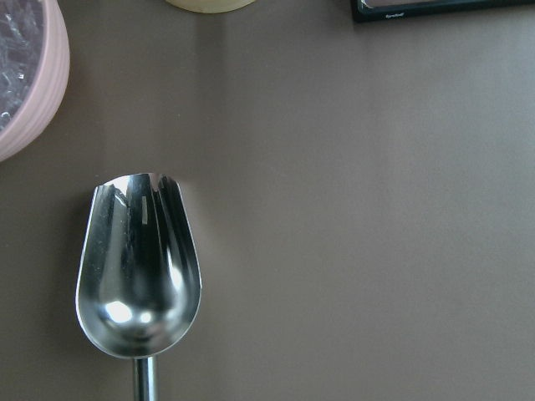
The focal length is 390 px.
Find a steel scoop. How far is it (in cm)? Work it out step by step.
Location: (138, 288)
Endpoints: (128, 357), (156, 175)
Span in pixels = √((156 - 128)² + (357 - 175)²) = 184 px
Real span ≈ 14.6 cm
Depth = focal length × real span / span in pixels = 390 × 14.6 / 184 = 30.9 cm
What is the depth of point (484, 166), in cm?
34.2
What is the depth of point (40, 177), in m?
0.337
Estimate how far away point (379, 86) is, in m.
0.341
